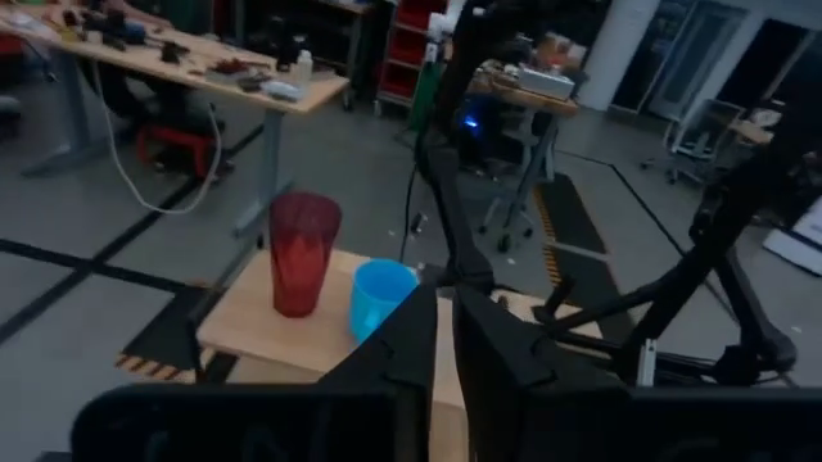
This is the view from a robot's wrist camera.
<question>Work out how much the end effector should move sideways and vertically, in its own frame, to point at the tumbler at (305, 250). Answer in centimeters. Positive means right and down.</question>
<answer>(-14.6, 13.9)</answer>
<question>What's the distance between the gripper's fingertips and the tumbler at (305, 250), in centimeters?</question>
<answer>43.0</answer>
